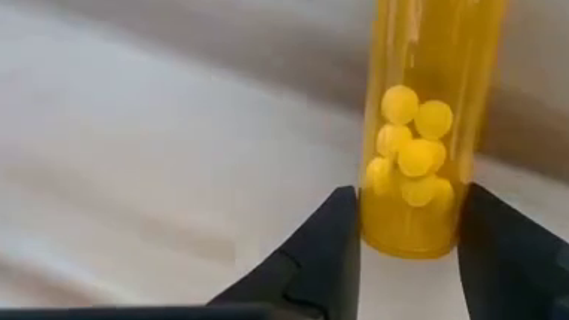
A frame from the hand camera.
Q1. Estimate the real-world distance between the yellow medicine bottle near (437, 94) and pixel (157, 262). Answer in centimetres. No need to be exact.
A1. The distance from the yellow medicine bottle near (437, 94) to pixel (157, 262) is 10 centimetres.

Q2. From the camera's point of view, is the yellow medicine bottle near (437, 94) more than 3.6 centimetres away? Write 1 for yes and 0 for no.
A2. 1

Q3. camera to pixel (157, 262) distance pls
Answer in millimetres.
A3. From where the picture was taken, pixel (157, 262) is about 155 millimetres away.

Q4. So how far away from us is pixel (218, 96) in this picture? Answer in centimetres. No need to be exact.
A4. Measured from the camera, pixel (218, 96) is 12 centimetres away.

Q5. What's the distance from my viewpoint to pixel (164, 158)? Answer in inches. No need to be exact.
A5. From the viewpoint of this photo, pixel (164, 158) is 5 inches away.

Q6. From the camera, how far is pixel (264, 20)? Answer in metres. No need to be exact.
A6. Looking through the camera, pixel (264, 20) is about 0.11 metres away.

